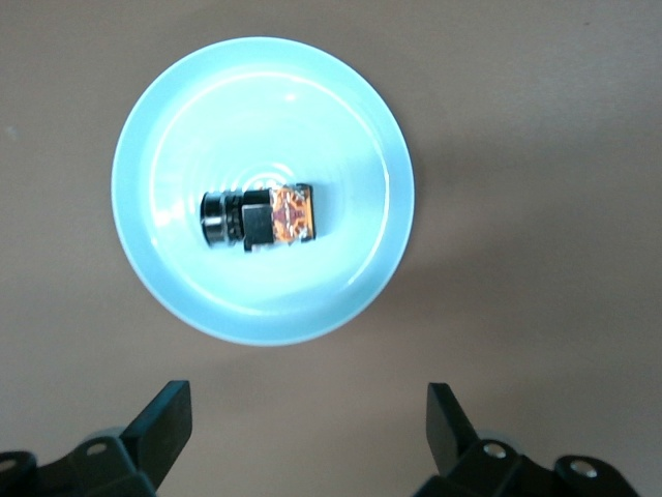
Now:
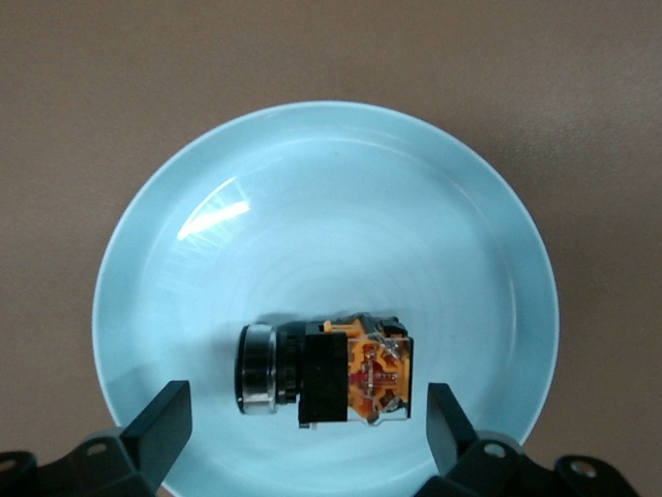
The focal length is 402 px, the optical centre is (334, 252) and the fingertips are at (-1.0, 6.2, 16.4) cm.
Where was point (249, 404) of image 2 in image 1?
[213, 239]
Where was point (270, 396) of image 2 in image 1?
[224, 234]
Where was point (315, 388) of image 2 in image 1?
[251, 223]
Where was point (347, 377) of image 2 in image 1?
[271, 214]
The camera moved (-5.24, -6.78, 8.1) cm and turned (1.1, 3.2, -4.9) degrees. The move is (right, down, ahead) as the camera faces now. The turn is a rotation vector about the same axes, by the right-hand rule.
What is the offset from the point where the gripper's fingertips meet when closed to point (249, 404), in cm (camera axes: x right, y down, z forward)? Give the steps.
Same point in image 1: (213, 239)
Lens distortion: small
Without the rotation = (213, 239) rotated by (-1.1, -3.2, 4.9) degrees = (189, 235)
Shift in y = 235 - 404 = -169 px
Pixels from centre = 235 - 252 = -17 px
Depth = (focal length * move down - pixels from centre * move ahead) / shift = (402 * (-6.78) - (-17) * 8.1) / (-169) = (-2725.56 - (-137.7)) / (-169) = -2587.86 / (-169) = 15.3 cm
Right of the camera = (x - centre x) * depth / focal length = (249 - 334) * 15.3 / 402 = -3.2 cm
Down from the camera = (y - centre y) * depth / focal length = (404 - 252) * 15.3 / 402 = 5.8 cm
Offset = (right, down, depth) - fingertips = (-3.2, 5.8, 15.3) - (-1.0, 6.2, 16.4) = (-2.2, -0.4, -1.1) cm
Is that point where the fingertips would close? maybe
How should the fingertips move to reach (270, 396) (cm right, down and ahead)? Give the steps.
Same point in image 1: (224, 234)
Lens distortion: small
Without the rotation = (224, 234) rotated by (-1.1, -3.2, 4.9) degrees = (201, 231)
Shift in y = 231 - 396 = -165 px
Pixels from centre = 231 - 252 = -21 px
Depth = (focal length * move down - pixels from centre * move ahead) / shift = (402 * (-6.78) - (-21) * 8.1) / (-165) = (-2725.56 - (-170.1)) / (-165) = -2555.46 / (-165) = 15.5 cm
Right of the camera = (x - centre x) * depth / focal length = (270 - 334) * 15.5 / 402 = -2.5 cm
Down from the camera = (y - centre y) * depth / focal length = (396 - 252) * 15.5 / 402 = 5.6 cm
Offset = (right, down, depth) - fingertips = (-2.5, 5.6, 15.5) - (-1.0, 6.2, 16.4) = (-1.5, -0.6, -0.9) cm
Is that point where the fingertips would close? yes
